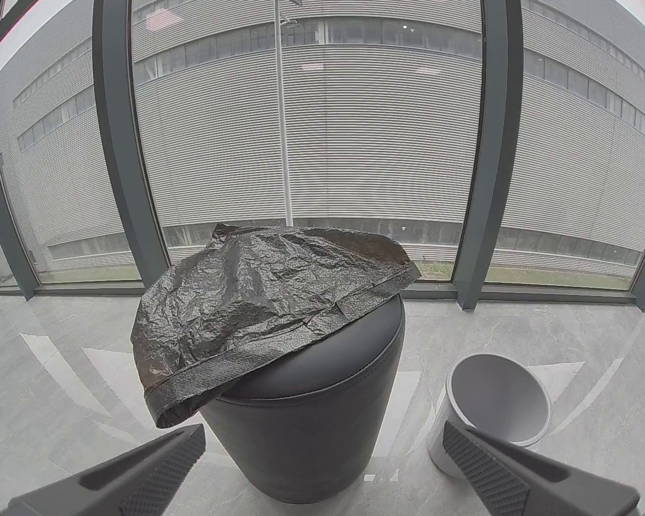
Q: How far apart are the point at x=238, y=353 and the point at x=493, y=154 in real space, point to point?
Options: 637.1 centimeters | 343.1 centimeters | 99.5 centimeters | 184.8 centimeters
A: 99.5 centimeters
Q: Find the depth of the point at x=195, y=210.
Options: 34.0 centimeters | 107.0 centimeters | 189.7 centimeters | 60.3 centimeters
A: 107.0 centimeters
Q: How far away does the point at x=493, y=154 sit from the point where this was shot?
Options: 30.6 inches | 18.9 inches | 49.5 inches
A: 30.6 inches
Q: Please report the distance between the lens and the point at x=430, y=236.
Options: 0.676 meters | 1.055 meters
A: 1.055 meters
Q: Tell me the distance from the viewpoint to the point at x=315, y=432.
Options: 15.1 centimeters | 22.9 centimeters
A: 22.9 centimeters
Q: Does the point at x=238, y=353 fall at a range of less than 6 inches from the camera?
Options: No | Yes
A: No
